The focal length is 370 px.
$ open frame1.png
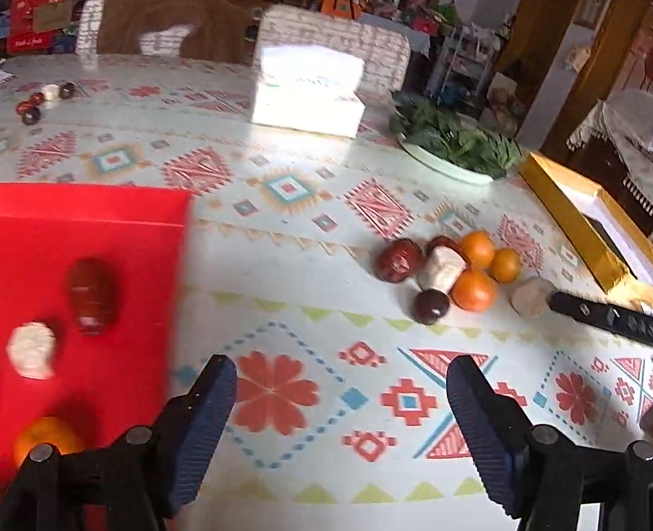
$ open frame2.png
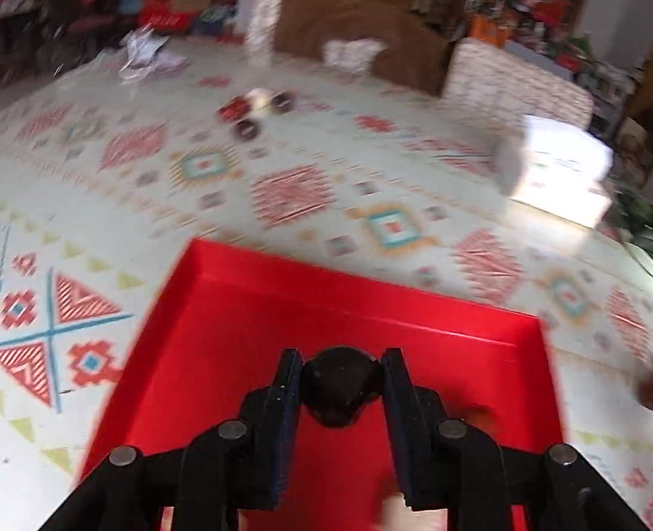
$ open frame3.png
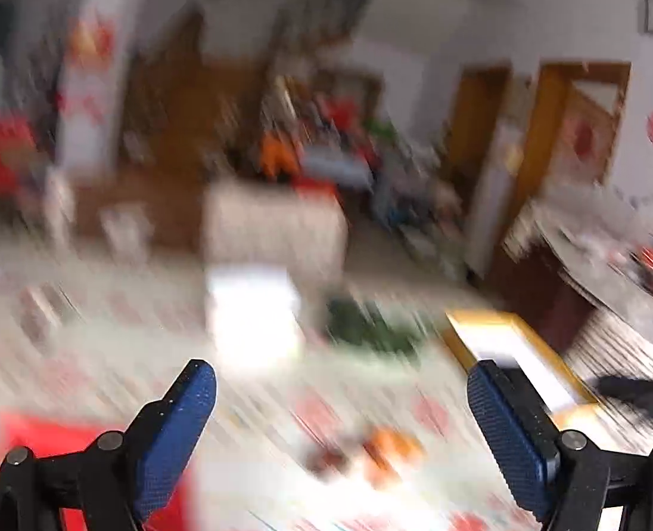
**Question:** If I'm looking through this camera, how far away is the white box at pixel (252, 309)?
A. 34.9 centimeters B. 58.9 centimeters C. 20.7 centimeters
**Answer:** B

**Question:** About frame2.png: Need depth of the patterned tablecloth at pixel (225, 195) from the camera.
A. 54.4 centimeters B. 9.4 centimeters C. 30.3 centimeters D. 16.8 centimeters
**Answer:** C

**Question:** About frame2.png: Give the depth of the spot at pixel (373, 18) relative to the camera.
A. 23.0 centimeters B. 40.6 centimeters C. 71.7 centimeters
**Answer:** C

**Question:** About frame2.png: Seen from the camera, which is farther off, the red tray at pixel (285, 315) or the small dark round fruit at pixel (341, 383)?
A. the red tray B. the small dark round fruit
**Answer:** A

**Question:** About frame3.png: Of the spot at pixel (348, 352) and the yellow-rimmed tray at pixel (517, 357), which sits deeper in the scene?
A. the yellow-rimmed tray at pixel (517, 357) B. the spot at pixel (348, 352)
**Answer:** A

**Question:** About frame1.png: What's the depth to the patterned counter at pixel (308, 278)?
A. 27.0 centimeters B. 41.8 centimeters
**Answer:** A

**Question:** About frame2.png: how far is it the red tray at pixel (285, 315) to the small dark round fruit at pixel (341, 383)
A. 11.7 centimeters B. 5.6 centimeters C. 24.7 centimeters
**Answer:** A

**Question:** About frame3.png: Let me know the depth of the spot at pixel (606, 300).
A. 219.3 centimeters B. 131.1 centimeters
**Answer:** B

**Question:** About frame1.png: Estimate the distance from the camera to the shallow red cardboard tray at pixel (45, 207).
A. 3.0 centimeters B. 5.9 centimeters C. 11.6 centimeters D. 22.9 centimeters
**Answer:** D

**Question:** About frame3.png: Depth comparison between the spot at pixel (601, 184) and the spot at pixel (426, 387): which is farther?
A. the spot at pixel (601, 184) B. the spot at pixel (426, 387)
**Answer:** A

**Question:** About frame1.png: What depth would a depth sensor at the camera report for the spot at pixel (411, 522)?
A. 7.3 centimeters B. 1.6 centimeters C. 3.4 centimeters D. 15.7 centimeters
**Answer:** D

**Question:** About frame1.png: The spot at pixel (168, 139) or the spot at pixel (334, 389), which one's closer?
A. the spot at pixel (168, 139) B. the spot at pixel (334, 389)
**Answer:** B

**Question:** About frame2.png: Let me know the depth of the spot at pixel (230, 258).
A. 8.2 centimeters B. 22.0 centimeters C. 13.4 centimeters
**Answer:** B

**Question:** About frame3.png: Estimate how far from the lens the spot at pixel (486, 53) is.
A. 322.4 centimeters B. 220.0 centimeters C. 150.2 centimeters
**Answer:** A

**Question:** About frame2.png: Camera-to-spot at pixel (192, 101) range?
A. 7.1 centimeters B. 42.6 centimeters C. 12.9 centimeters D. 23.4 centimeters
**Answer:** B

